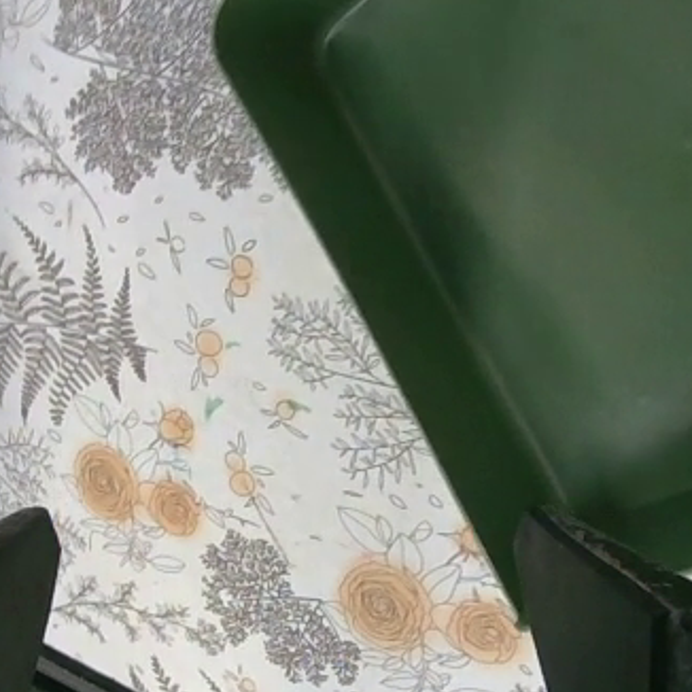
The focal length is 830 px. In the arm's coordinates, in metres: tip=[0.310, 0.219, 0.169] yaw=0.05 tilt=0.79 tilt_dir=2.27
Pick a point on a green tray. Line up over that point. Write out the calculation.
Green tray: at (618, 158)
Going straight down, the gripper lands at: (531, 370)
Gap right in the image: about 0.023 m
Gap up in the image: about 0.068 m
Image right, in the arm's axes = (cos(yaw), sin(yaw)) = (cos(0.05), sin(0.05)) = (0.999, 0.050)
Image up, in the arm's axes = (-sin(yaw), cos(yaw)) = (-0.050, 0.999)
Move = gap right * image right + gap up * image up = 0.023 * (0.999, 0.050) + 0.068 * (-0.050, 0.999) = (0.020, 0.069) m
Target = tip + move = (0.310, 0.219) + (0.020, 0.069) = (0.330, 0.288) m
Length of the move = sqrt(0.020^2 + 0.069^2) = 0.072 m
Lined up to begin with (within 0.02 m)? 0.072 >= 0.02, so no
